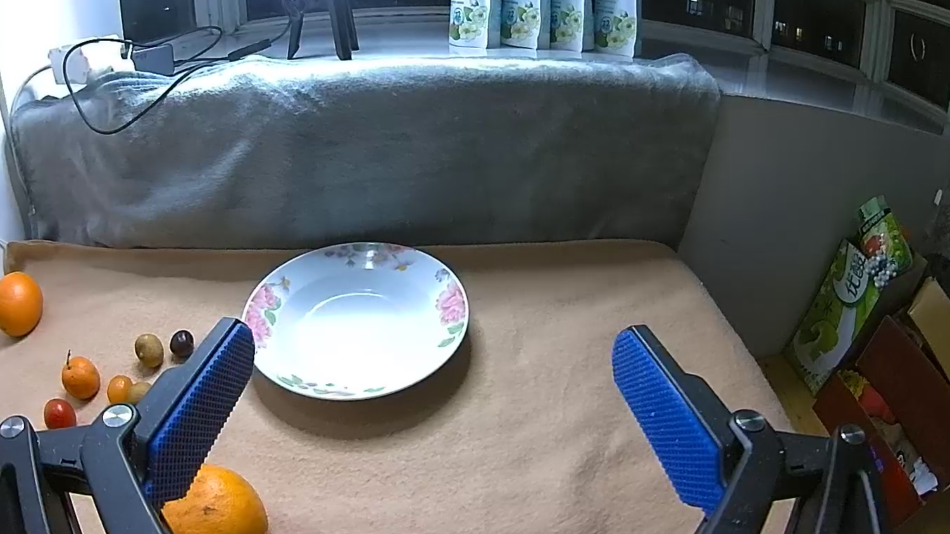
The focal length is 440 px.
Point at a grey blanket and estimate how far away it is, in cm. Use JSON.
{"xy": [357, 153], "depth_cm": 37.1}
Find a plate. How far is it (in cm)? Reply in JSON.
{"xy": [452, 304], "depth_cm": 33.4}
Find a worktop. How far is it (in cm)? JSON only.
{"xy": [498, 497], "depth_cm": 20.9}
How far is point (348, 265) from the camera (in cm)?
39.1
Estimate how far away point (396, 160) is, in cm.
37.7
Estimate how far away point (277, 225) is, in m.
0.392
